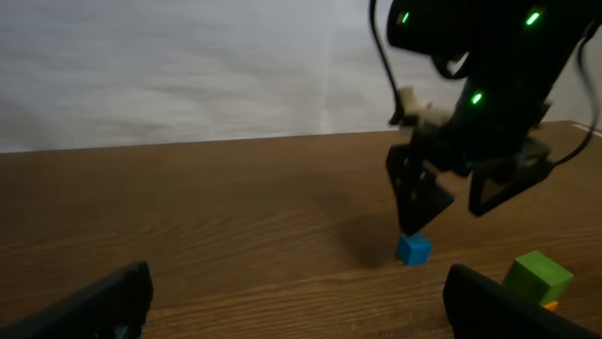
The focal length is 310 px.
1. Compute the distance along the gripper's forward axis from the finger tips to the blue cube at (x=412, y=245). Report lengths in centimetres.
20.8 centimetres from the fingertips.
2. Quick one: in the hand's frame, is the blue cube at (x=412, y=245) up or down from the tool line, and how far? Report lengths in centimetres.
The TCP, moving up or down in the gripper frame to center on the blue cube at (x=412, y=245), needs to go 15.6 centimetres down.
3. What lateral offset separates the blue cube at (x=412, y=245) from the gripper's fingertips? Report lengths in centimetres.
Roughly 12.1 centimetres to the right for the blue cube at (x=412, y=245).
